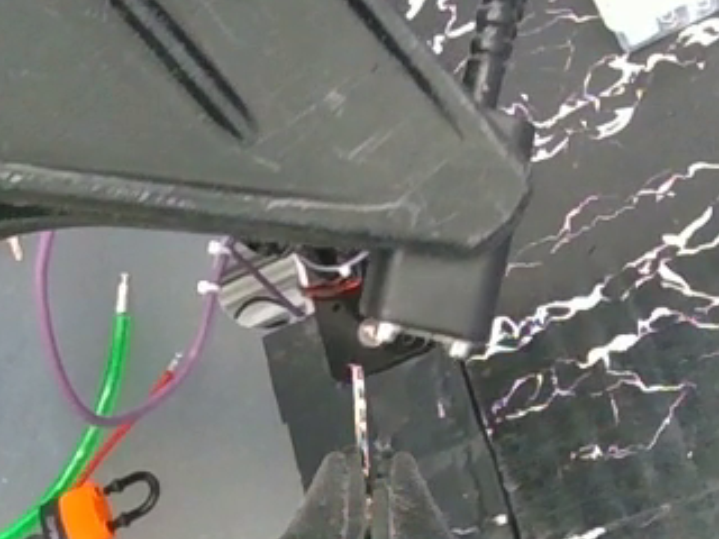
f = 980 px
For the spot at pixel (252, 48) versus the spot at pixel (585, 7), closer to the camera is the spot at pixel (252, 48).
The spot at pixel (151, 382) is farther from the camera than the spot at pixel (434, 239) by 55.7 cm.
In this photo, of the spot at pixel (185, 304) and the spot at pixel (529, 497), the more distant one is the spot at pixel (185, 304).
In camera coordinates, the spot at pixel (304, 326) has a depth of 64.2 cm.
